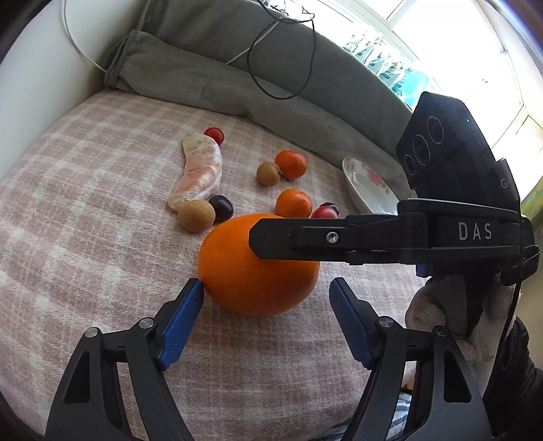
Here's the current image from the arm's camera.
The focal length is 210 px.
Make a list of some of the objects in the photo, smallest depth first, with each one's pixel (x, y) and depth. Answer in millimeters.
large orange fruit: [243, 283]; 101 mm
brown round fruit: [197, 216]; 144 mm
plastic-wrapped sausage: [201, 178]; 164 mm
black round fruit: [223, 208]; 169 mm
brown round fruit: [268, 174]; 217 mm
small red fruit: [216, 133]; 220 mm
large orange fruit: [292, 165]; 242 mm
gray cloth: [259, 112]; 294 mm

